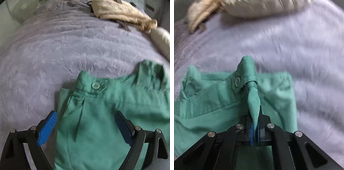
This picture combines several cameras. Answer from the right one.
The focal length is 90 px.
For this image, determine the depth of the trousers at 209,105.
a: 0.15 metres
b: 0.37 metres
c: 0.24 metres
a
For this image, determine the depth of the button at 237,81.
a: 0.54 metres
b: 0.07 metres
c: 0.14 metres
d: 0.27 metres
c
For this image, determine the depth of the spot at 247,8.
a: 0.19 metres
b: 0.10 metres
a
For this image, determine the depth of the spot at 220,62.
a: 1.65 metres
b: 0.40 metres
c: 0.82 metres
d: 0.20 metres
d
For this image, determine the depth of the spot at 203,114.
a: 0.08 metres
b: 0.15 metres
b
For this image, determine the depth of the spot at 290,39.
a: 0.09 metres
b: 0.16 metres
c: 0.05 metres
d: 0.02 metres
b
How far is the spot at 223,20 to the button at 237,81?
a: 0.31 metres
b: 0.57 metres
a
